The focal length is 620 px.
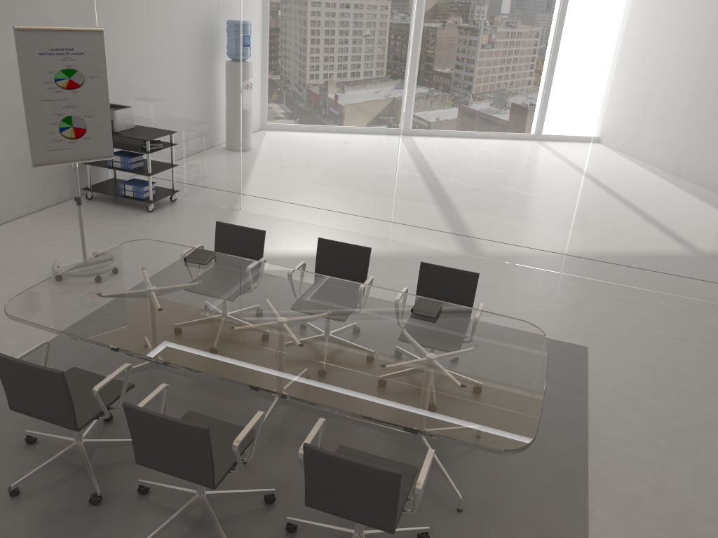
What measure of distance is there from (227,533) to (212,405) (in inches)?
41.7

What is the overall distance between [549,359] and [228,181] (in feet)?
14.2

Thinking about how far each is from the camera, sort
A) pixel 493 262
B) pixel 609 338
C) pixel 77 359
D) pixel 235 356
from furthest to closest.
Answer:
pixel 493 262, pixel 609 338, pixel 77 359, pixel 235 356

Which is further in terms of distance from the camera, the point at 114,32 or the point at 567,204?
the point at 114,32

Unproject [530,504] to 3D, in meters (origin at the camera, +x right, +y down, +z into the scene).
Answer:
(0.95, 1.31, 3.45)

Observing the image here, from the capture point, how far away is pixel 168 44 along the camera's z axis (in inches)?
276

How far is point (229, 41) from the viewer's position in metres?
6.76

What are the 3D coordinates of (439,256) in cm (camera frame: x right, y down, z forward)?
(86, -14, 668)

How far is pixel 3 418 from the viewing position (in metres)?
3.75

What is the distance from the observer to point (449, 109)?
20.6 feet

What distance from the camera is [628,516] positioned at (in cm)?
343

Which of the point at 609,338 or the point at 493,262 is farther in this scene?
the point at 493,262

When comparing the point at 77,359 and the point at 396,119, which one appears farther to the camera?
the point at 396,119

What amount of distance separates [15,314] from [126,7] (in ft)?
15.8

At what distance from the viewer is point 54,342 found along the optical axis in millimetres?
4541

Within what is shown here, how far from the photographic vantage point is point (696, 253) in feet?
19.7

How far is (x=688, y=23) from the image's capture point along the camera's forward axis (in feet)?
17.6

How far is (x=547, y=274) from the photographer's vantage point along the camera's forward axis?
6.44 m

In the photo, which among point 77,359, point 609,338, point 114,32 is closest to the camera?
point 77,359

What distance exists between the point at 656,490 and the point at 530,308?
227 cm

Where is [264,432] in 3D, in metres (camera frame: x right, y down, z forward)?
(-0.58, 1.01, 3.82)

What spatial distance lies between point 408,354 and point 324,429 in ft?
2.25

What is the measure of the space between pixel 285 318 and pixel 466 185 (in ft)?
11.2
